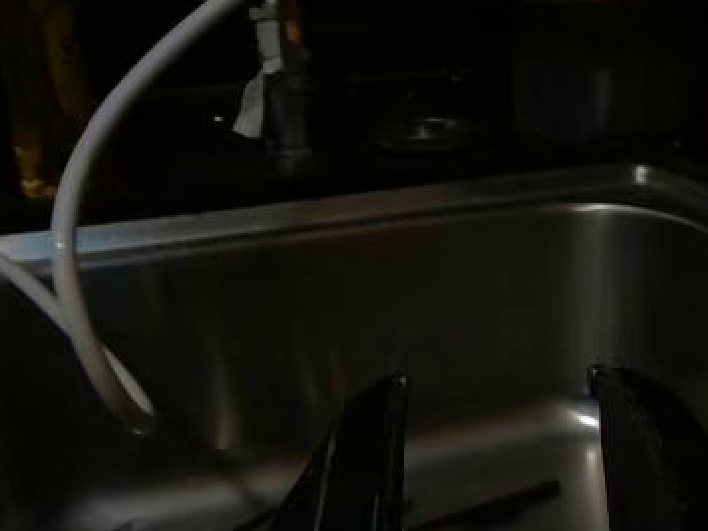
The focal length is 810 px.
### 30 in — is the spot at pixel (335,388) closer than that to the camera? True or false?
True

### Guess how far the spot at pixel (621,90) is from the lens.
I'd say 23.5 in.

### Please report the distance between the lens and the spot at pixel (104,498).
The depth is 20.9 in.

### How much distance separates the camera from the spot at pixel (611,148)?
Depth: 22.6 in.

### Distance of the spot at pixel (356,291) from the lens?
About 20.4 in.

### camera to the spot at pixel (416,215) distance pls
It's 20.3 in away.

